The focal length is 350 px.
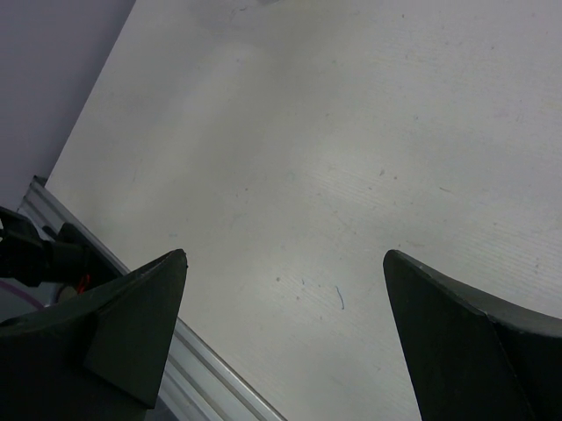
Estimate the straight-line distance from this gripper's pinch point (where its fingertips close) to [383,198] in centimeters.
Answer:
22.3

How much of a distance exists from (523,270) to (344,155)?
0.198m

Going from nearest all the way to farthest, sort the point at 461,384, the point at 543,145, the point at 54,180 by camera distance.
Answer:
the point at 461,384
the point at 543,145
the point at 54,180

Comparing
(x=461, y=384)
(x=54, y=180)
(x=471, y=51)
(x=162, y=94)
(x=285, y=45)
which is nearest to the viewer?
(x=461, y=384)

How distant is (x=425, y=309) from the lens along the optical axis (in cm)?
10.6

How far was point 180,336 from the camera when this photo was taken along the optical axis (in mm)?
433

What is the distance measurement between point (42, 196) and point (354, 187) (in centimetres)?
64.9

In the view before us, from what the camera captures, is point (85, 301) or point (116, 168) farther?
point (116, 168)

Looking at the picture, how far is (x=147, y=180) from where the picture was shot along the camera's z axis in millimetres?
539

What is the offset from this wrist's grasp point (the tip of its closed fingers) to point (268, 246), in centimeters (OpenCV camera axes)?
(-2.2, 1.7, 25.3)

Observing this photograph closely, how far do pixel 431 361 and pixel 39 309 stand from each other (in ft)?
2.410

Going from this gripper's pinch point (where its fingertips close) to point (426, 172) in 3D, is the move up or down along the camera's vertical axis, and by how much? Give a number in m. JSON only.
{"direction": "up", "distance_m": 0.060}

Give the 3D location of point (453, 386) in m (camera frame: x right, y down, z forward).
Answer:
(0.043, 0.044, 0.089)

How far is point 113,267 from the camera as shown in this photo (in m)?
0.525

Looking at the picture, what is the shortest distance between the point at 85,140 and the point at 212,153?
34.2 centimetres

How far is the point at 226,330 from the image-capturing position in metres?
0.405

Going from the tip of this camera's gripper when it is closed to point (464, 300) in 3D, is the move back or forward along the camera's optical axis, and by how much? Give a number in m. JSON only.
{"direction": "back", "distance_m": 0.061}

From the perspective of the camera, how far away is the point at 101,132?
63.9cm

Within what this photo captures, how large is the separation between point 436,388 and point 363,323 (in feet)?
0.785

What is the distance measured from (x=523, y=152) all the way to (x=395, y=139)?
0.371 feet

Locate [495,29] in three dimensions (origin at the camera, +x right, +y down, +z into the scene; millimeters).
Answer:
(200, -180, 328)

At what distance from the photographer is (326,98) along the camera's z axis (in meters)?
0.408

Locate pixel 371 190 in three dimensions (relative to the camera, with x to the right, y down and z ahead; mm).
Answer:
(85, -26, 355)

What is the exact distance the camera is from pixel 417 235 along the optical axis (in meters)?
0.323

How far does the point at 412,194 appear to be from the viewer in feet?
1.095

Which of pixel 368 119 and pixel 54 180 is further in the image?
pixel 54 180
